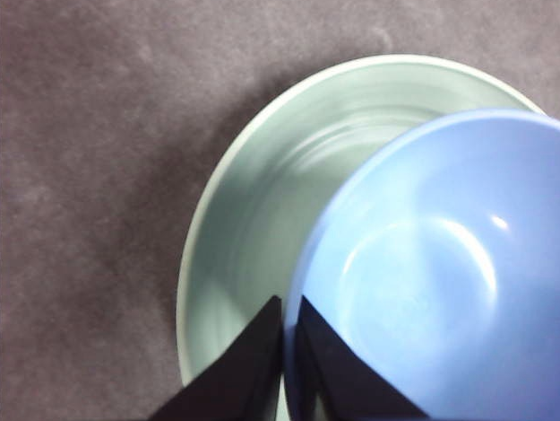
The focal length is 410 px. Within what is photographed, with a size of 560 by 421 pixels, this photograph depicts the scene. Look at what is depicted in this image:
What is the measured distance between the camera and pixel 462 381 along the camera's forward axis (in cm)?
16.0

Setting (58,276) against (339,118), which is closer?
(58,276)

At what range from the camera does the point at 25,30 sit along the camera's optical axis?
15.8 cm

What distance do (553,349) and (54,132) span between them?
0.209 meters

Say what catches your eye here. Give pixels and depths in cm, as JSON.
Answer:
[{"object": "plate", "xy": [256, 227], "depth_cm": 16.2}]

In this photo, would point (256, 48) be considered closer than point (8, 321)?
No

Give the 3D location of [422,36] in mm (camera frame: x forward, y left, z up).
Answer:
(204, -72, 88)

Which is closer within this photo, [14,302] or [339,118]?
[14,302]

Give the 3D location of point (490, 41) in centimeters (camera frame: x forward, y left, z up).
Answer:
(21.5, -11.2, 9.0)

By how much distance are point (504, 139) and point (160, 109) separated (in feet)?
0.417

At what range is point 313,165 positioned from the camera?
17.3 cm

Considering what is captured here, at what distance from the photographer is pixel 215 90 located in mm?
174

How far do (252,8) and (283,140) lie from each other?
0.221 feet

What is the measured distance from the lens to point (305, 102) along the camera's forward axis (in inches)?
6.30

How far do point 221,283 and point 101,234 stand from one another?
49 millimetres

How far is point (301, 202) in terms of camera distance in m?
0.171

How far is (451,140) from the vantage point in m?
0.125

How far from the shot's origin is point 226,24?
179 millimetres
